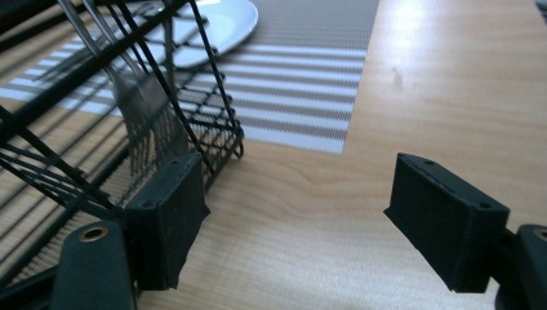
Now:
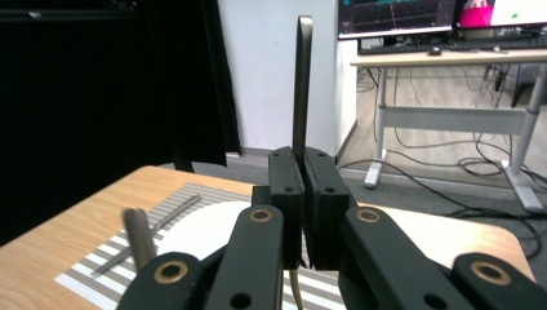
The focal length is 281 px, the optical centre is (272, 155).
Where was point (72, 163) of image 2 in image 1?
out of view
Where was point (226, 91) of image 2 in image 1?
out of view
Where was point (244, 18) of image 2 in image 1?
out of view
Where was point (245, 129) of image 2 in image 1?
out of view
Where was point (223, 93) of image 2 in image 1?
out of view
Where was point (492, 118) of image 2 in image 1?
out of view
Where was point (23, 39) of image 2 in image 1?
out of view
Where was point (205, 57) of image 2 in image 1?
out of view
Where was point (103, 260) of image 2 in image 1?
[45, 71]
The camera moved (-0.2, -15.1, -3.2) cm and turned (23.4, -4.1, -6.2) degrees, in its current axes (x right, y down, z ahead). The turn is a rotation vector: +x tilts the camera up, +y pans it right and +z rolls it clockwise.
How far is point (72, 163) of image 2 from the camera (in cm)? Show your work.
Match in image 1: out of view, so can't triangulate
Depth by eye ≈ 112.9 cm
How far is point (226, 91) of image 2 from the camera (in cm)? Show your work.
Match in image 1: out of view, so can't triangulate
Depth by eye ≈ 203.6 cm
